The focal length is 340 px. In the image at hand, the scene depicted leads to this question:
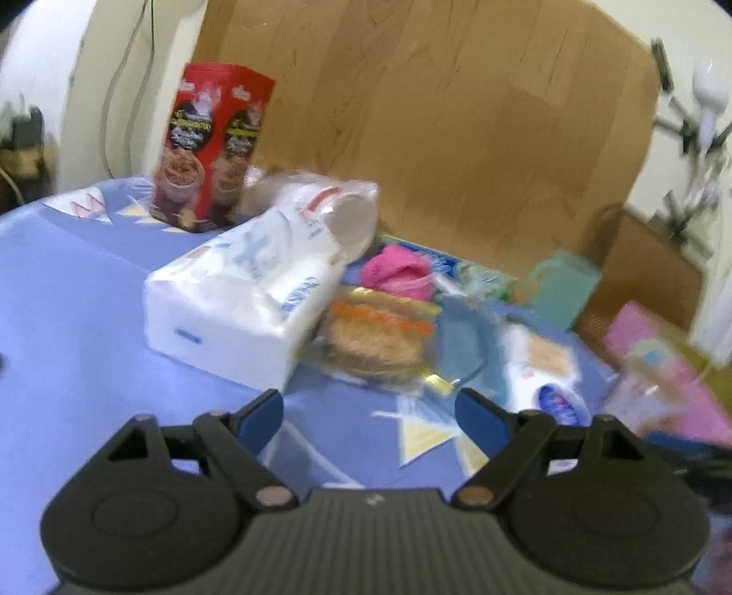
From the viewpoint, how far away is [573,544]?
40 mm

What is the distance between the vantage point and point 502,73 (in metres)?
0.368

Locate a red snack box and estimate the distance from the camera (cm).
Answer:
[208,147], 28.1 cm

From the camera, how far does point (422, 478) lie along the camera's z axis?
0.499 feet

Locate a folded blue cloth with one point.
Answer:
(462,343)

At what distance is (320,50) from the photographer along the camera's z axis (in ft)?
1.215

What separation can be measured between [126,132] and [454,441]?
0.657 metres

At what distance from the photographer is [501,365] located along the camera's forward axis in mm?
240

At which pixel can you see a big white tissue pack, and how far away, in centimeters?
(243, 302), 15.1 centimeters

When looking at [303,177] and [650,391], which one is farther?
[303,177]

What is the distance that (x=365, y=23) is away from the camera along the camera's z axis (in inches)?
13.68

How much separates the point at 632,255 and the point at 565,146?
215 mm

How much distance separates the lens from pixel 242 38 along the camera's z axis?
1.156 ft

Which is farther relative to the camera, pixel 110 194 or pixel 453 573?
pixel 110 194

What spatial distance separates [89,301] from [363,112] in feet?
1.346

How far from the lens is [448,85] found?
0.388 metres

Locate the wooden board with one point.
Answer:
(458, 115)

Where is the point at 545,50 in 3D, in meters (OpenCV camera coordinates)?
(0.249, -0.385, 0.338)

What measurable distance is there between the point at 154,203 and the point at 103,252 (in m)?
0.121

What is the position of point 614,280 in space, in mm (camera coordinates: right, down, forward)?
(396, -54, 462)

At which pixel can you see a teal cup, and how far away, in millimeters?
(565, 286), 414 millimeters
